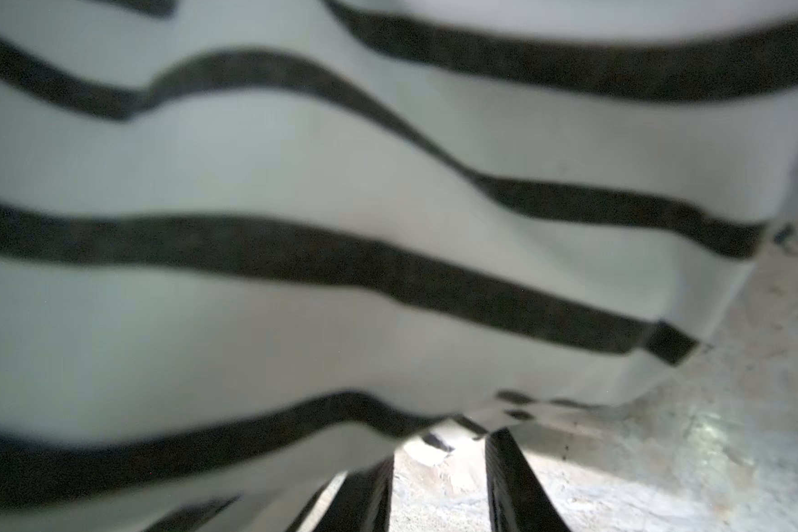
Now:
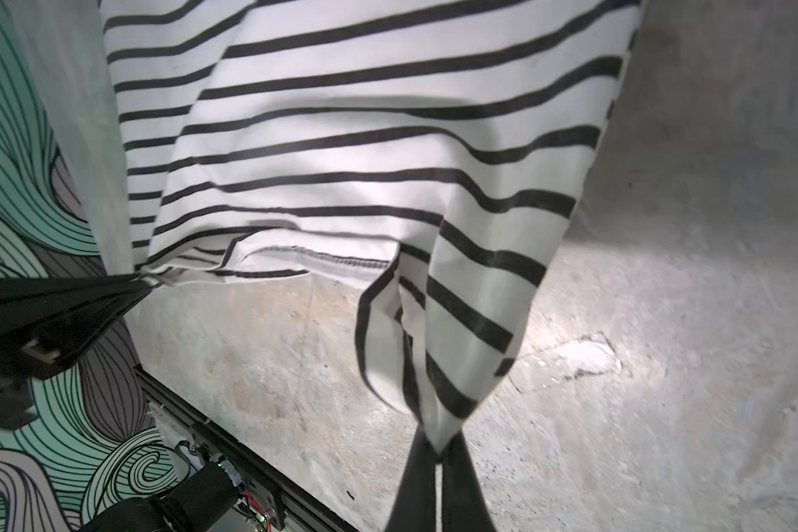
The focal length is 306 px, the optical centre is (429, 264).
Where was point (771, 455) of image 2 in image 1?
out of view
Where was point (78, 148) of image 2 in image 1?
out of view
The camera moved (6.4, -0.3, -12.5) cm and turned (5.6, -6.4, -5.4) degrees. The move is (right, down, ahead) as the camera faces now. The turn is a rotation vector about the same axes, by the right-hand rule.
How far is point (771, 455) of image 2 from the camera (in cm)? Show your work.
Same point in image 1: out of view, so can't triangulate
Estimated depth ≈ 11.6 cm
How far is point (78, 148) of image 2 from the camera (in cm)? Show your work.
Same point in image 1: out of view, so can't triangulate
Estimated depth ≈ 35.2 cm
